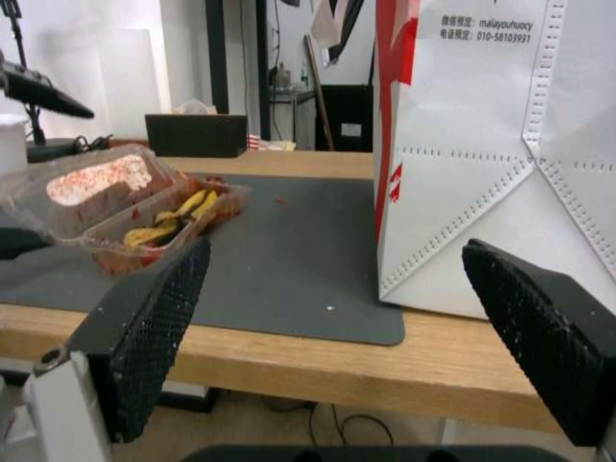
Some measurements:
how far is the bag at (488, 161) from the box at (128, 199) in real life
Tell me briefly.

About 39.7 cm apart.

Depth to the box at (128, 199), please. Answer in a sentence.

The camera is 39.3 cm from the box at (128, 199).

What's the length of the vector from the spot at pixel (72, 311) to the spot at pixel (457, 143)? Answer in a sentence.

I'd say 32.3 cm.

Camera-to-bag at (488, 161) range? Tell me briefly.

Estimated at 20.9 cm.

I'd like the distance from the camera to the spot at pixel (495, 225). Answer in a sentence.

It's 22.0 cm away.

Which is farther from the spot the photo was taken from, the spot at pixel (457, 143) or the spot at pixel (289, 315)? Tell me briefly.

The spot at pixel (289, 315).

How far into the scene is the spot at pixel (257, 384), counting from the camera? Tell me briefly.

About 22.3 cm from the camera.

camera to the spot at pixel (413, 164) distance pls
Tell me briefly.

22.3 cm.

